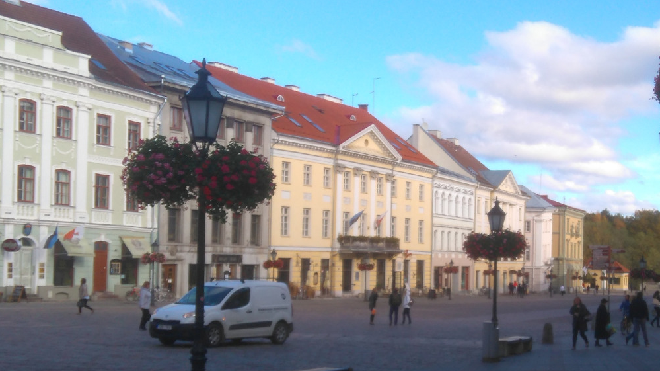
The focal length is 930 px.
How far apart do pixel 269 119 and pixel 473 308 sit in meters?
18.7

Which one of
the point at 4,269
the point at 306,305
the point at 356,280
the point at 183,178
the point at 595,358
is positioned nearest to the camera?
the point at 183,178

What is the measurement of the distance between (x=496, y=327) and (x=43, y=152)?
34.5 meters

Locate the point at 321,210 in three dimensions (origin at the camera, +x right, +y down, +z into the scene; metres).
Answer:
(-0.59, 1.90, 70.30)

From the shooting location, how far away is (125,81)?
5563 cm

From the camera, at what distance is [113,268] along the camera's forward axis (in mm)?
53806

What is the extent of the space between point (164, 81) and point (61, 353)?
37458mm

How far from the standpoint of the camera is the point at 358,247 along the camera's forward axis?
235 feet

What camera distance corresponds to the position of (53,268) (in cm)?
5007

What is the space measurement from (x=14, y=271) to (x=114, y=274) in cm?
695

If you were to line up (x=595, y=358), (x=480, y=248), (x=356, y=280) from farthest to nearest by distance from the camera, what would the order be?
(x=356, y=280)
(x=480, y=248)
(x=595, y=358)

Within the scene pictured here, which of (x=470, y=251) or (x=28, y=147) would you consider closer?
(x=470, y=251)

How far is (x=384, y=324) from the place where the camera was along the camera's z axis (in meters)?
38.5

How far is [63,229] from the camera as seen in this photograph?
50.9 m

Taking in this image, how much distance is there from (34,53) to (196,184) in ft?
134

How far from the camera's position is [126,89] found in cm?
5450

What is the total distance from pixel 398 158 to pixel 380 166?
2.55 m

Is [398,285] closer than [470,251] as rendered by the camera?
No

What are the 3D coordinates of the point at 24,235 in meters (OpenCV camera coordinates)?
(-15.16, 2.57, 48.60)

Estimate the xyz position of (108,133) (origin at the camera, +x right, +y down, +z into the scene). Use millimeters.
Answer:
(-12229, -2817, 53986)

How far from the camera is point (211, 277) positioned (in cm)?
6210

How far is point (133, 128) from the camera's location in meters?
55.5

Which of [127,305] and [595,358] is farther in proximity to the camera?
[127,305]
